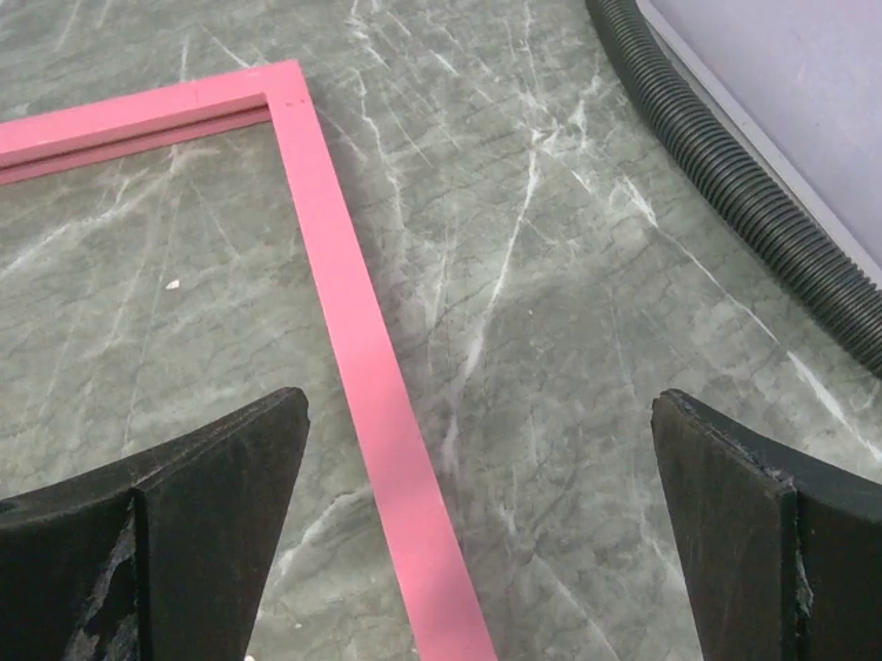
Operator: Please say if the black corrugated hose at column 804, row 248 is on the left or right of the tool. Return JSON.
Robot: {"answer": "right"}
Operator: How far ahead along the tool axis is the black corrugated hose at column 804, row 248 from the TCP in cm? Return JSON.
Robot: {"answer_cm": 9.7}
